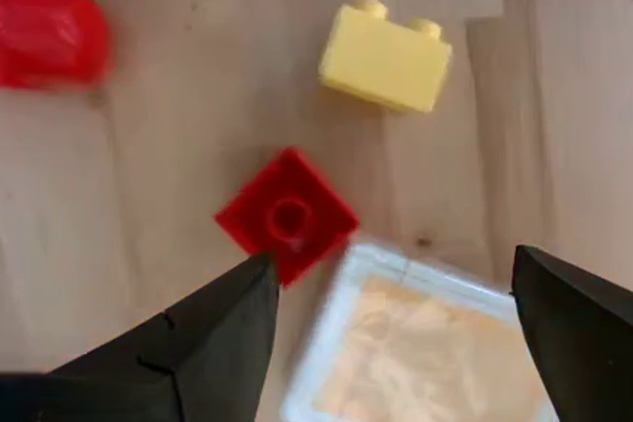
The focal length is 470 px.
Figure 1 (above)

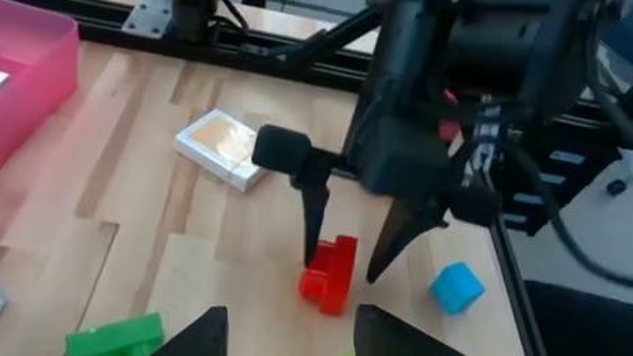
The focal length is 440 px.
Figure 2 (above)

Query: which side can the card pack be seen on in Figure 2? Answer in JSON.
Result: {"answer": "left"}
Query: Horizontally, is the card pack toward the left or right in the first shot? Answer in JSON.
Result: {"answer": "right"}
